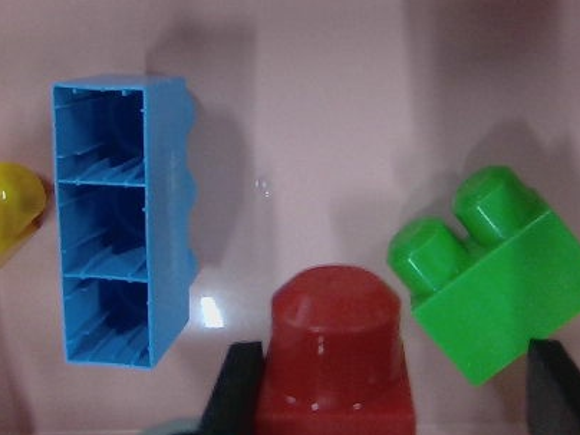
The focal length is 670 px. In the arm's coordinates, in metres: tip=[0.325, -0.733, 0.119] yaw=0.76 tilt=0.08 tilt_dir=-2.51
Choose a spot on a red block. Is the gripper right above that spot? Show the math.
Red block: at (336, 412)
Where the gripper would land: (393, 373)
Gap right in the image ≈ -0.011 m
Gap up in the image ≈ 0.001 m
Image right, in the arm's axes = (cos(yaw), sin(yaw)) = (cos(0.76), sin(0.76)) = (0.725, 0.689)
Image up, in the arm's axes = (-sin(yaw), cos(yaw)) = (-0.689, 0.725)
Move = gap right · image right + gap up · image up = -0.011 · (0.725, 0.689) + 0.001 · (-0.689, 0.725) = (-0.009, -0.007) m
Target = tip + move = (0.325, -0.733) + (-0.009, -0.007) = (0.316, -0.740) m
Distance to move = √((-0.009)² + (-0.007)²) = 0.011 m
Lined up (within 0.02 m)? 0.011 < 0.02, so yes
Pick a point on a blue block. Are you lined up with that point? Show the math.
Blue block: at (122, 183)
Where the gripper would land: (393, 373)
Gap right in the image ≈ -0.087 m
Gap up in the image ≈ 0.038 m
Image right, in the arm's axes = (cos(yaw), sin(yaw)) = (cos(0.76), sin(0.76)) = (0.725, 0.689)
Image up, in the arm's axes = (-sin(yaw), cos(yaw)) = (-0.689, 0.725)
Move = gap right · image right + gap up · image up = -0.087 · (0.725, 0.689) + 0.038 · (-0.689, 0.725) = (-0.089, -0.032) m
Target = tip + move = (0.325, -0.733) + (-0.089, -0.032) = (0.236, -0.765) m
Distance to move = √((-0.089)² + (-0.032)²) = 0.095 m
Lined up (within 0.02 m)? 0.095 ≥ 0.02, so no
